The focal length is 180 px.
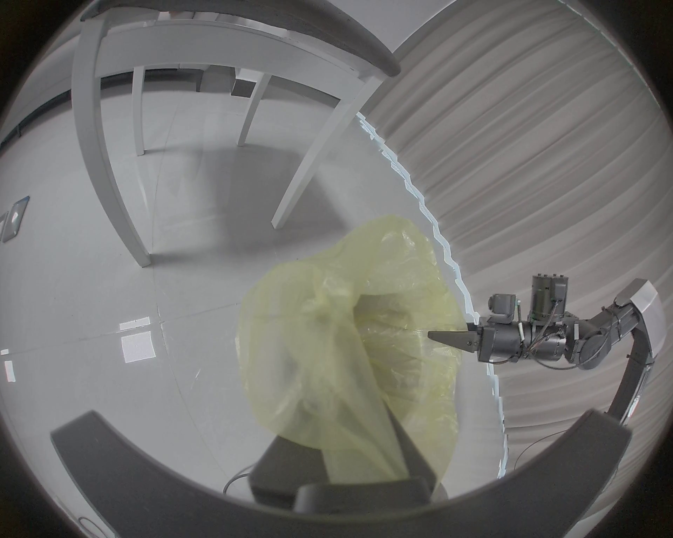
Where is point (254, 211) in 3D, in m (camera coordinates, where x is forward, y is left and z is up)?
(0.460, 0.230, 0.163)

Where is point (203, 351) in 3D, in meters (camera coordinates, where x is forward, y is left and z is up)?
(0.280, 0.258, -0.154)

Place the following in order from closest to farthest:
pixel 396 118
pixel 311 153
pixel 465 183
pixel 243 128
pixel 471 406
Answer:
1. pixel 311 153
2. pixel 243 128
3. pixel 471 406
4. pixel 465 183
5. pixel 396 118

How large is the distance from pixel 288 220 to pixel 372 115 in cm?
160.1

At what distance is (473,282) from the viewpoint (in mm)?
1073

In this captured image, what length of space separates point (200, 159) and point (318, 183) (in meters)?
0.42

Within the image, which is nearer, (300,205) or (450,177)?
(300,205)

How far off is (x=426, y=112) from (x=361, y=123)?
0.63 m

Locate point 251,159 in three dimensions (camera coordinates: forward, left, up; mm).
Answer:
(521, 293, 376)

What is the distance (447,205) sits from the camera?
114.4 centimetres

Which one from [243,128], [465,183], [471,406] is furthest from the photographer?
[465,183]

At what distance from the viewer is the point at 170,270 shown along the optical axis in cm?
29.3

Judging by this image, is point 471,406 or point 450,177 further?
point 450,177

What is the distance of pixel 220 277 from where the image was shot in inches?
13.90

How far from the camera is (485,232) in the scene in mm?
969

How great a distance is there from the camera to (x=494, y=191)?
2.886ft

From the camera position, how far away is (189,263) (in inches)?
12.64

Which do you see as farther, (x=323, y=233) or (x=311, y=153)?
(x=323, y=233)

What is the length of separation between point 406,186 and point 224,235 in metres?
1.30

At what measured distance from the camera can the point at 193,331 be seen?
11.14 inches

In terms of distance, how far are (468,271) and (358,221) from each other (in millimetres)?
930

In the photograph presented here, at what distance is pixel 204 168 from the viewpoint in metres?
0.41

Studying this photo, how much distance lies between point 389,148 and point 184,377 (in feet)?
5.91
